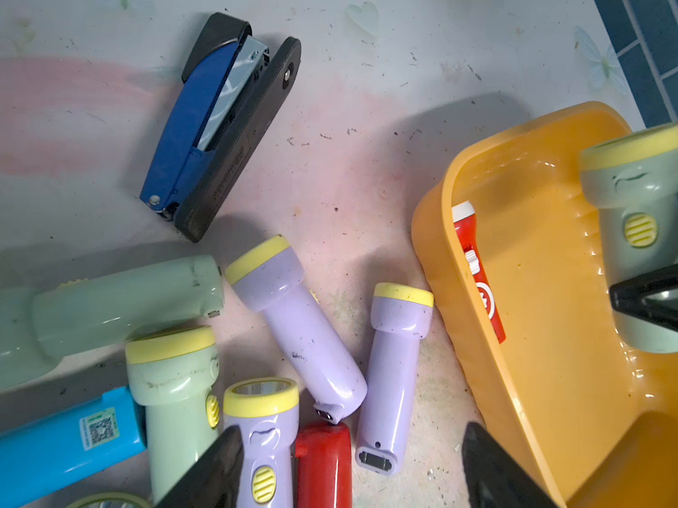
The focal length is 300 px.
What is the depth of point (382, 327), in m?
0.221
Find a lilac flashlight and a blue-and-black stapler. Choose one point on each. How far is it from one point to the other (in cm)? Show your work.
Lilac flashlight: at (400, 305), depth ≈ 21.6 cm
Blue-and-black stapler: at (240, 81), depth ≈ 21.5 cm
Gap across the image ≈ 18.6 cm
Depth gap = 21.6 - 21.5 = 0.1 cm
Straight-line distance = √(gap across the image² + depth gap²) = √(18.6² + 0.1²) = 18.6 cm
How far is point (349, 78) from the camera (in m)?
0.275
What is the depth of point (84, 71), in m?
0.205
